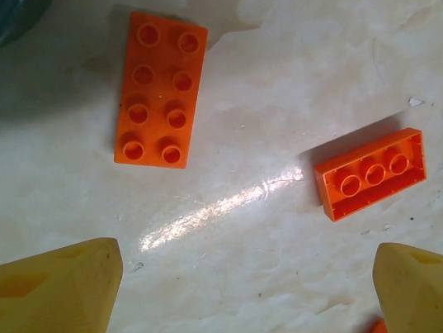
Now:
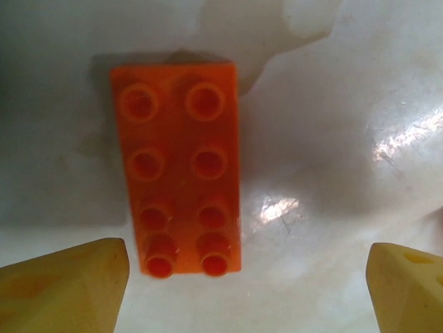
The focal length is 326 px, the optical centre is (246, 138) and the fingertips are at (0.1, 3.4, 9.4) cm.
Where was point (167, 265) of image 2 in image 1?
[141, 151]
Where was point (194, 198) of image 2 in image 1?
[168, 105]
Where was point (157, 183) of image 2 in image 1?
[147, 88]
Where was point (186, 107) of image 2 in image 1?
[178, 43]
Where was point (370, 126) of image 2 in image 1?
[275, 87]
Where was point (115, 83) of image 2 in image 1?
[133, 20]
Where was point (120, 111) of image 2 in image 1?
[135, 36]
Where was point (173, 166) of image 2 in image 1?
[160, 80]
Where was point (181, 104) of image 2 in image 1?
[174, 41]
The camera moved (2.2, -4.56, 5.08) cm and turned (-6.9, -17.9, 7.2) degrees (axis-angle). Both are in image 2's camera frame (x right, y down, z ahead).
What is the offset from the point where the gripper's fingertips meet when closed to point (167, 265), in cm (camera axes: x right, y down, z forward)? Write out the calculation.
Match in image 1: (141, 151)
Lens distortion: small
With the camera's turn undone = (141, 151) rotated by (6.9, 17.9, -7.2) degrees = (246, 118)
Disparity in y = 118 - 265 = -147 px
Pixels from centre = 118 - 138 = -20 px
Depth = (focal length * move down - pixels from centre * move ahead) / disparity = (326 * (-4.56) - (-20) * 5.08) / (-147) = (-1486.56 - (-101.6)) / (-147) = -1384.96 / (-147) = 9.4 cm
Right of the camera = (x - centre x) * depth / focal length = (167 - 246) * 9.4 / 326 = -2.3 cm
Down from the camera = (y - centre y) * depth / focal length = (265 - 138) * 9.4 / 326 = 3.7 cm
Offset = (right, down, depth) - fingertips = (-2.3, 3.7, 9.4) - (0.1, 3.4, 9.4) = (-2.4, 0.3, 0.0) cm
If I closed now, would that point be between the fingertips? maybe
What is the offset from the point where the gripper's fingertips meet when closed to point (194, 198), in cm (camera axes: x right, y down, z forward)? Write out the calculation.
Match in image 1: (168, 105)
Lens distortion: small
With the camera's turn undone = (168, 105) rotated by (6.9, 17.9, -7.2) degrees = (265, 70)
Disparity in y = 70 - 198 = -128 px
Pixels from centre = 70 - 138 = -68 px
Depth = (focal length * move down - pixels from centre * move ahead) / disparity = (326 * (-4.56) - (-68) * 5.08) / (-128) = (-1486.56 - (-345.44)) / (-128) = -1141.12 / (-128) = 8.9 cm
Right of the camera = (x - centre x) * depth / focal length = (194 - 246) * 8.9 / 326 = -1.4 cm
Down from the camera = (y - centre y) * depth / focal length = (198 - 138) * 8.9 / 326 = 1.6 cm
Offset = (right, down, depth) - fingertips = (-1.4, 1.6, 8.9) - (0.1, 3.4, 9.4) = (-1.5, -1.8, -0.5) cm
If I closed now, would that point be between the fingertips? maybe
